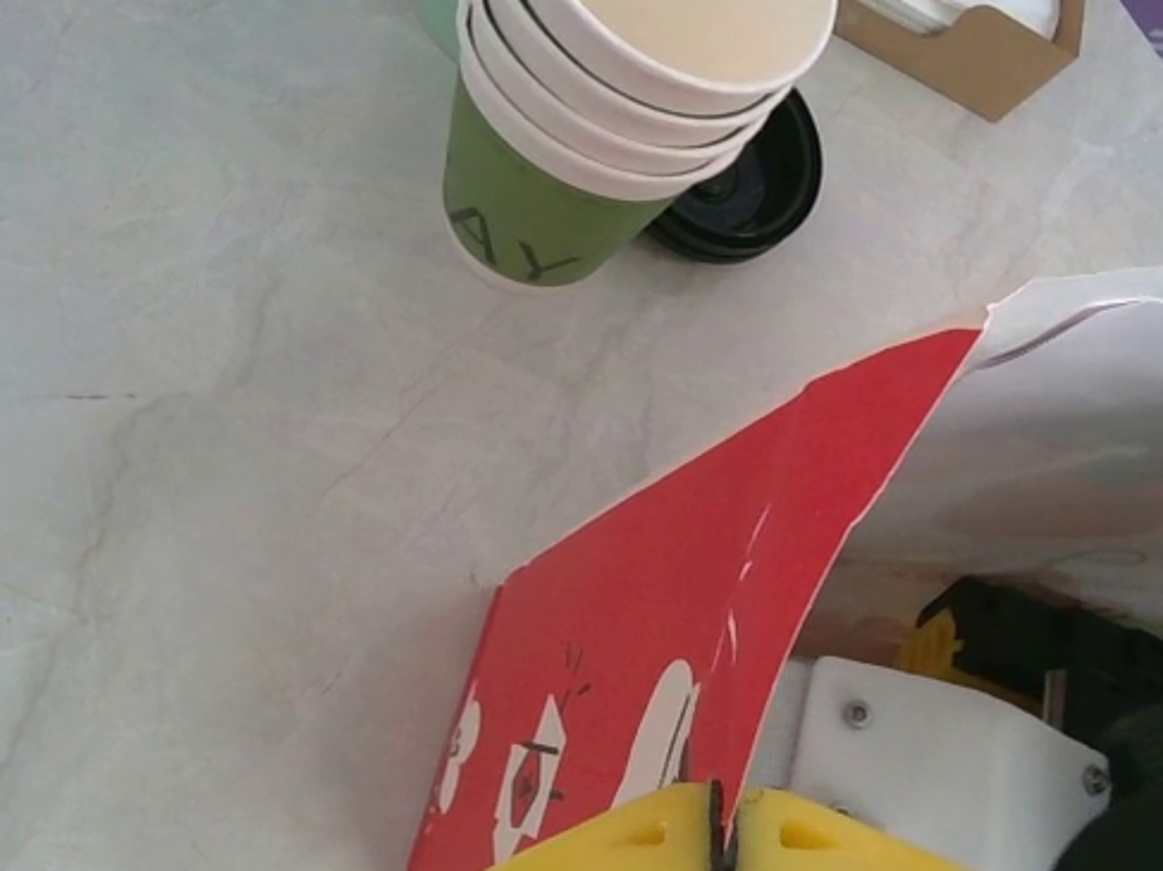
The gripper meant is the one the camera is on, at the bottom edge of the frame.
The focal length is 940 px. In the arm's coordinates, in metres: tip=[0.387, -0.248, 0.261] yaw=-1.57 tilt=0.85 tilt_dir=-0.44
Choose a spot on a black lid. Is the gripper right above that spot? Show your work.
Black lid: at (746, 208)
Spot straight below the gripper: (397, 794)
Offset right in the image ≈ 0.114 m
Offset up in the image ≈ 0.232 m
Image right, in the arm's axes = (cos(yaw), sin(yaw)) = (cos(-1.57), sin(-1.57)) = (0.001, -1.000)
Image up, in the arm's axes = (-sin(yaw), cos(yaw)) = (1.000, 0.001)
Move = offset right × image right + offset up × image up = 0.114 × (0.001, -1.000) + 0.232 × (1.000, 0.001) = (0.232, -0.114) m
New position = tip + move = (0.387, -0.248) + (0.232, -0.114) = (0.619, -0.362) m
Distance to move = √(0.232² + (-0.114)²) = 0.258 m
Lined up (within 0.02 m)? 0.258 ≥ 0.02, so no
